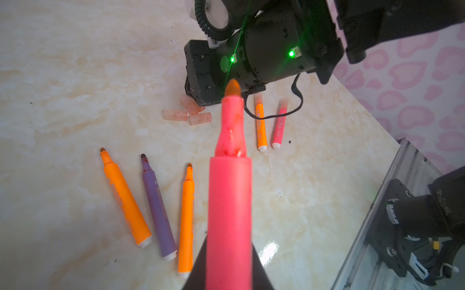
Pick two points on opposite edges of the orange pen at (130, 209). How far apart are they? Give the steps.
True size ≈ 12.2 cm
Edge pixels: (102, 147), (146, 245)
Size in pixels = √((146 - 102)² + (245 - 147)²) = 107 px
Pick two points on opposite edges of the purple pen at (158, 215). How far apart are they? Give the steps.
True size ≈ 12.3 cm
Edge pixels: (142, 154), (171, 259)
Size in pixels = √((171 - 142)² + (259 - 154)²) = 109 px
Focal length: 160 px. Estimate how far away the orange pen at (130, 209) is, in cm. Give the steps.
Distance = focal length × true size / size in pixels = 160 × 12.2 / 107 = 18.2 cm
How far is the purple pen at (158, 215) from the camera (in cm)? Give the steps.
Distance = focal length × true size / size in pixels = 160 × 12.3 / 109 = 18.1 cm
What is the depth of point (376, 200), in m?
0.337
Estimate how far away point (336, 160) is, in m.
0.352
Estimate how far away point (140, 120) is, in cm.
24.4
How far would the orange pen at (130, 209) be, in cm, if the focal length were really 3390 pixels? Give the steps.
Distance = focal length × true size / size in pixels = 3390 × 12.2 / 107 = 386.5 cm
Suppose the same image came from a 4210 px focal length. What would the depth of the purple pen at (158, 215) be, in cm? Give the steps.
Distance = focal length × true size / size in pixels = 4210 × 12.3 / 109 = 475.1 cm
